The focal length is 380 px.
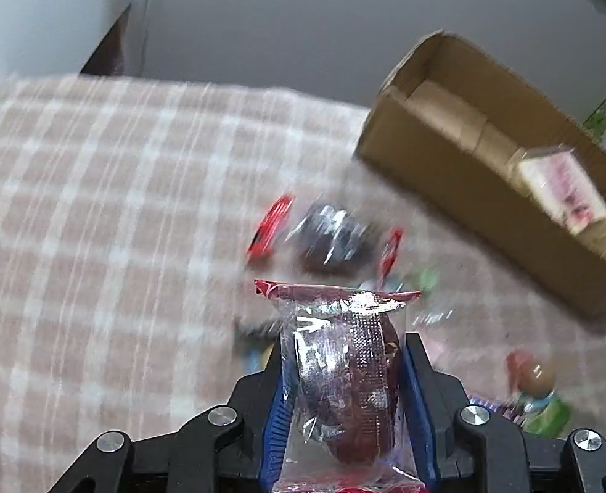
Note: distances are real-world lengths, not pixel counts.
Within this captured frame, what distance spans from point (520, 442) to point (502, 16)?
0.775m

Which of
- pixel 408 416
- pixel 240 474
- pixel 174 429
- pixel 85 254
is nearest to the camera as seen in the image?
pixel 240 474

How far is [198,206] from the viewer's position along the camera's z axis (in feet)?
0.745

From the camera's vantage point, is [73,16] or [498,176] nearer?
[498,176]

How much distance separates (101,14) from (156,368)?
21.51 inches

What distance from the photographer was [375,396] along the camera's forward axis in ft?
0.326

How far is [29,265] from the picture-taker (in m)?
0.182

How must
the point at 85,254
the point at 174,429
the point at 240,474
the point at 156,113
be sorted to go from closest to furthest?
the point at 240,474 < the point at 174,429 < the point at 85,254 < the point at 156,113

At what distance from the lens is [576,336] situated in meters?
0.246

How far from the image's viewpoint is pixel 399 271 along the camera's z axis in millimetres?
237

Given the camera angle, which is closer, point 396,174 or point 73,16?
point 396,174

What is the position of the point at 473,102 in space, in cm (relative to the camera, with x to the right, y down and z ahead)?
(17.1, -14.9, 34.2)

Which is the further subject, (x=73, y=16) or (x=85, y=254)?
(x=73, y=16)

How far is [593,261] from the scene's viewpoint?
210 millimetres

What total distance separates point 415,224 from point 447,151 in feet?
0.193

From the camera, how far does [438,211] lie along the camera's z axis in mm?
270

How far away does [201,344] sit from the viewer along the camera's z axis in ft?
0.617

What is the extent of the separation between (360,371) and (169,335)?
0.120 meters

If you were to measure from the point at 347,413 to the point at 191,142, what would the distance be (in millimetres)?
210

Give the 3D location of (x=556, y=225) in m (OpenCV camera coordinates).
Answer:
(0.166, -0.014, 0.210)

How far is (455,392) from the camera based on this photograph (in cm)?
8.3

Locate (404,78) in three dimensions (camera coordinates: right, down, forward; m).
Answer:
(0.081, -0.139, 0.284)

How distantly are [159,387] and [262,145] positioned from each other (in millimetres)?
171
